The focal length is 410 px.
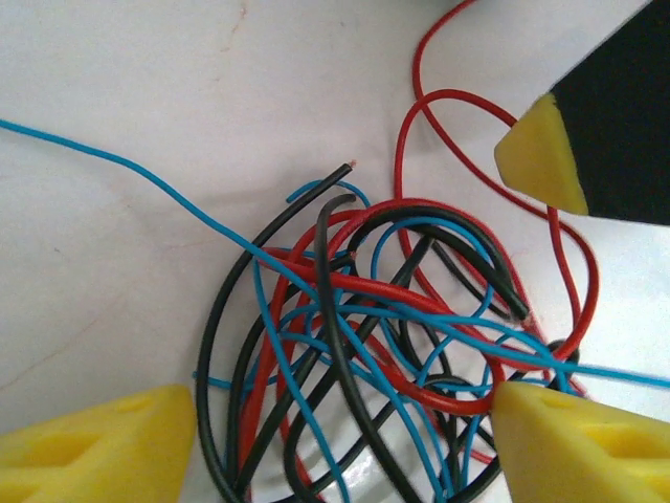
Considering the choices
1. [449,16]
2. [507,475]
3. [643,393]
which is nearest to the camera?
[507,475]

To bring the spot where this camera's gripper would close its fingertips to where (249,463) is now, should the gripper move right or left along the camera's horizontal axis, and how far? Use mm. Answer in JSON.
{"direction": "left", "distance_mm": 23}

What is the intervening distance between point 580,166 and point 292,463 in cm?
10.8

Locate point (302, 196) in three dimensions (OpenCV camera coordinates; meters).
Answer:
(-0.011, -0.018, 0.140)

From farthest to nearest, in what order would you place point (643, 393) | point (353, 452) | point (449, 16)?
point (643, 393), point (449, 16), point (353, 452)

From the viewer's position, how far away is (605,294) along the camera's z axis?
0.797 ft

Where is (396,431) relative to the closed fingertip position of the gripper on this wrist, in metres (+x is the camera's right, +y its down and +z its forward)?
(0.020, 0.029, 0.052)

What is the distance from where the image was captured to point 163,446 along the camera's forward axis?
0.08m

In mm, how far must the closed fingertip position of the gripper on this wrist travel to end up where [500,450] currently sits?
36

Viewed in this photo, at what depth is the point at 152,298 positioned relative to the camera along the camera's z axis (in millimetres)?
112

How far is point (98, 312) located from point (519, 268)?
7.09 inches

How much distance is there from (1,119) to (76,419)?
0.08 meters

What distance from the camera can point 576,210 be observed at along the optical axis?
0.360 feet

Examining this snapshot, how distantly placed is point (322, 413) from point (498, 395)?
62 millimetres

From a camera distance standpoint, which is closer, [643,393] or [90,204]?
[90,204]

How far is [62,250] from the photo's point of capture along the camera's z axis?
103mm

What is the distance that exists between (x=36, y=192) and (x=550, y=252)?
0.735ft

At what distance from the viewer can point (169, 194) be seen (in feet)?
0.39

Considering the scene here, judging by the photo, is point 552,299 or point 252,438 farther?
point 552,299

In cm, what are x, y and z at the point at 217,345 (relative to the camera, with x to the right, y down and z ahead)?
(-3.4, 2.7, 11.9)

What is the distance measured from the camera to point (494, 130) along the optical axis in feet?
0.70

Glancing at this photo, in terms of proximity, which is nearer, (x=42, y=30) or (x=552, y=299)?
(x=42, y=30)

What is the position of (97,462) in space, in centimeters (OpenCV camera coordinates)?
(-3.5, 3.2, 6.1)

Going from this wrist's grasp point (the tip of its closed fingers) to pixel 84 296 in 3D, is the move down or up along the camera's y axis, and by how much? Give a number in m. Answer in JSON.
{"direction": "up", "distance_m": 0.023}

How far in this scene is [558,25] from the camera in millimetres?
276

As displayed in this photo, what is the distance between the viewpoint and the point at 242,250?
12.8 cm
